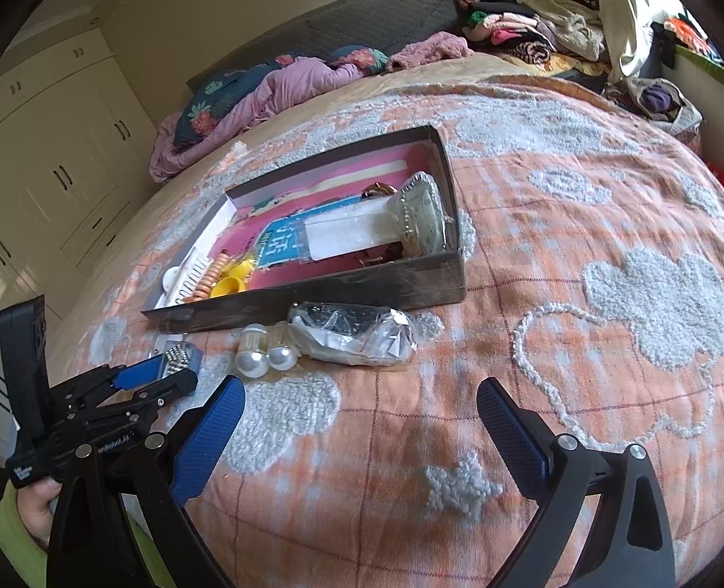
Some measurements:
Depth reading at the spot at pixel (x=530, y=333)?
139 millimeters

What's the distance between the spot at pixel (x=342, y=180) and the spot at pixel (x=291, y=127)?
636 millimeters

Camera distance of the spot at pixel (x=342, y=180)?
329 millimeters

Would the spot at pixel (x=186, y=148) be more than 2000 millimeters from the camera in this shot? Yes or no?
no

